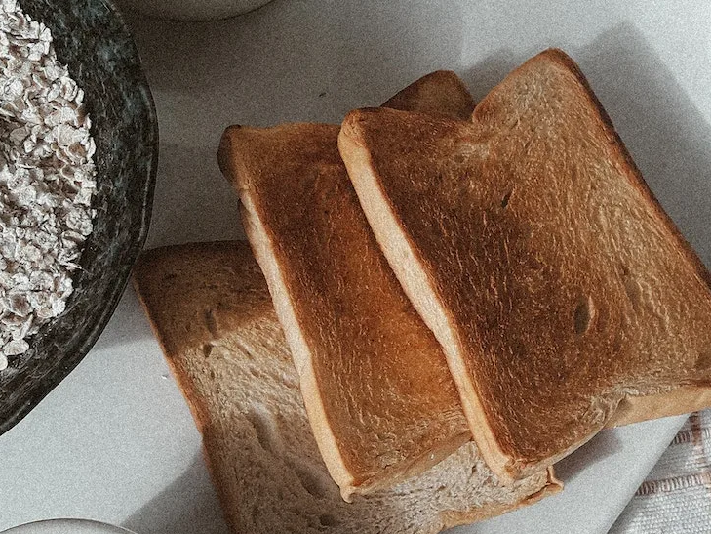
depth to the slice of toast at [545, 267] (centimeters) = 55.2
